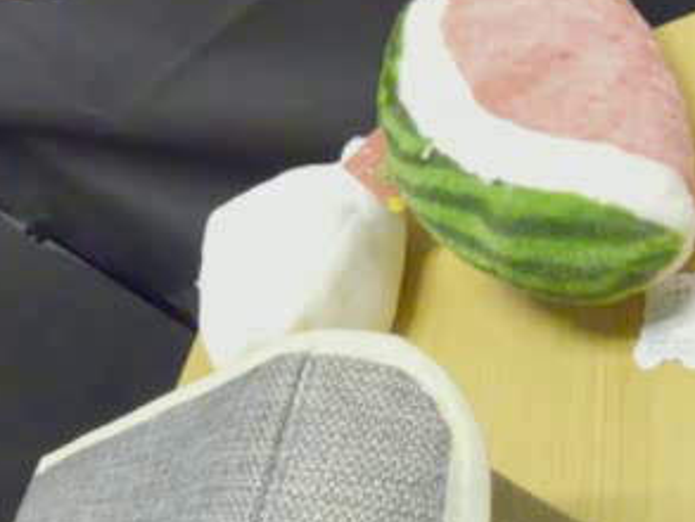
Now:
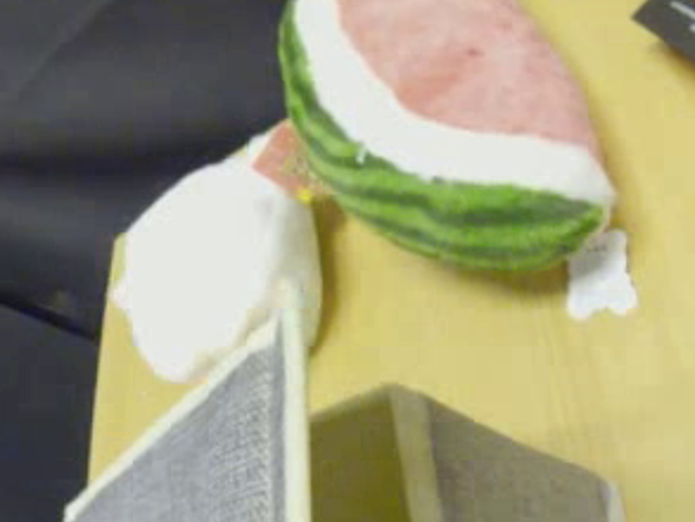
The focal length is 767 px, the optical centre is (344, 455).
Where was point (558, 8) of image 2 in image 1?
out of view
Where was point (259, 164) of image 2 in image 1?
[352, 165]
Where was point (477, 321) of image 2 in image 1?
[536, 358]
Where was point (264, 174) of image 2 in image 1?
[356, 176]
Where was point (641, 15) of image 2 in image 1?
out of view
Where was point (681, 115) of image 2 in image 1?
out of view
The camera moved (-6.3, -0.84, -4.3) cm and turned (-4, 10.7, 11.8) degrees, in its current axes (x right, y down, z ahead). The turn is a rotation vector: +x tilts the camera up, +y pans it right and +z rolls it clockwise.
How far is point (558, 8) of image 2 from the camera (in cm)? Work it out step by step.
Same point in image 1: out of view, so can't triangulate
Estimated depth ~ 44.7 cm
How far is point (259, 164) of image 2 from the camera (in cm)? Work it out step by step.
Same point in image 1: (352, 165)
Lens distortion: too large to triangulate
Estimated depth ~ 46.0 cm
